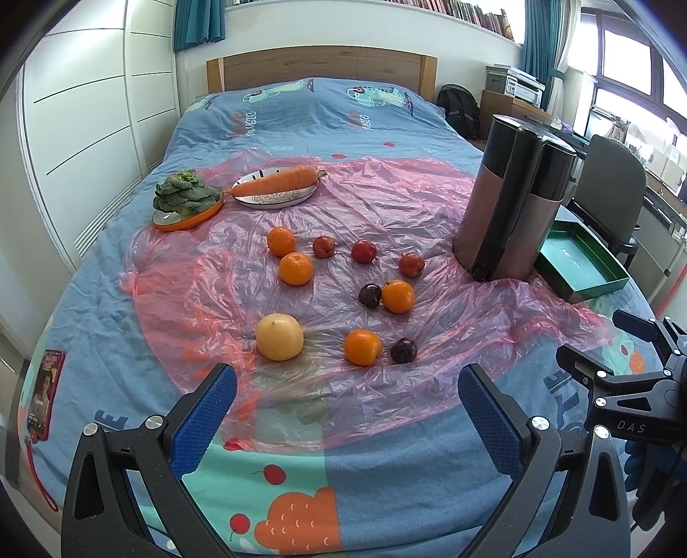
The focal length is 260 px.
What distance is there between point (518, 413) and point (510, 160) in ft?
0.830

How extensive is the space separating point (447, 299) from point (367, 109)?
1169 millimetres

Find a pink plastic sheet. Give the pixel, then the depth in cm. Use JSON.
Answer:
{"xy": [387, 206], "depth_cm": 45.7}

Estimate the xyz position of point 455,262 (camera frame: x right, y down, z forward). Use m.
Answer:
(0.172, -0.043, 0.384)

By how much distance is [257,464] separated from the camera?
0.597ft

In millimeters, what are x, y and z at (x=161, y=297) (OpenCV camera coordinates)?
(-248, 11, 294)

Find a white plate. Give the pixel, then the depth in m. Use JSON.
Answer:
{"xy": [279, 198], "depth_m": 0.502}

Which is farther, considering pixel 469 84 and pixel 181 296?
pixel 469 84

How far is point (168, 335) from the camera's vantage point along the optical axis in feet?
0.851

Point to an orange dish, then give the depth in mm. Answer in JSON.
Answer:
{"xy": [189, 219], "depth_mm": 423}

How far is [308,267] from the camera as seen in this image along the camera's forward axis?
0.334 m

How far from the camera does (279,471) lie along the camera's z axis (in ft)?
0.592

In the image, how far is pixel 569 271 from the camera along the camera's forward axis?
37.7 centimetres

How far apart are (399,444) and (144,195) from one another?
0.837m

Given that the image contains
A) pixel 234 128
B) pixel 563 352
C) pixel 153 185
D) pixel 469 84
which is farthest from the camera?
pixel 469 84

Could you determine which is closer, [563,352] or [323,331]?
[563,352]

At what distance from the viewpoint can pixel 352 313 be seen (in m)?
0.308

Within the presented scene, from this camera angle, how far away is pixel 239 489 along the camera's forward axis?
166 millimetres

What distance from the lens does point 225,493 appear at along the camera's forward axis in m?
0.161

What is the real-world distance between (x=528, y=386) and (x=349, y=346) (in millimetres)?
214
